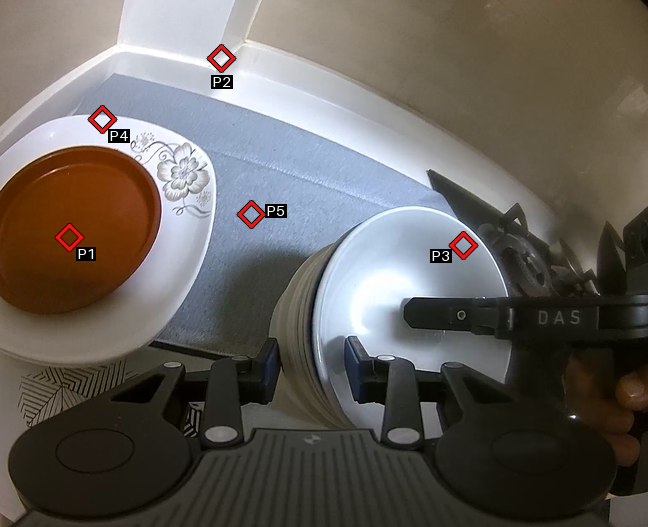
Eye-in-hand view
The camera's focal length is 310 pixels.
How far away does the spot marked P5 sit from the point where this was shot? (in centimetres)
26.4 centimetres
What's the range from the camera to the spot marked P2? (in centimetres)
31.8 centimetres
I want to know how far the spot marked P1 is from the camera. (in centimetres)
16.1 centimetres
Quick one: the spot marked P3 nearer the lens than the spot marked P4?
yes
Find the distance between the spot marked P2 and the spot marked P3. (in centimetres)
36.0 centimetres
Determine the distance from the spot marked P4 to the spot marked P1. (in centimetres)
11.4 centimetres
